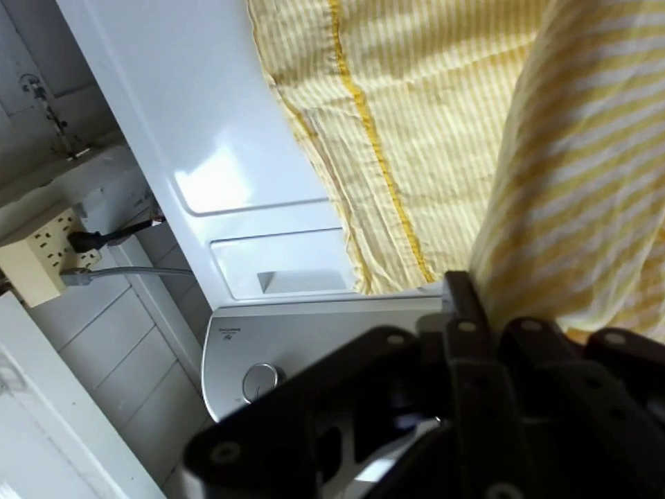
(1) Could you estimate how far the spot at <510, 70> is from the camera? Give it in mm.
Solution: 439 mm from the camera.
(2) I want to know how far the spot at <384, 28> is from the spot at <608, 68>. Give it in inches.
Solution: Around 13.4 in, point to point.
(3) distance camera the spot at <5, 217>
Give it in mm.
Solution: It's about 641 mm away.
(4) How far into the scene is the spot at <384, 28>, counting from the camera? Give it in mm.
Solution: Estimated at 454 mm.
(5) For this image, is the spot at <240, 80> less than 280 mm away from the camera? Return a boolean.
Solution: false
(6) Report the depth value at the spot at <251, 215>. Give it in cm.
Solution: Close to 62.4 cm.
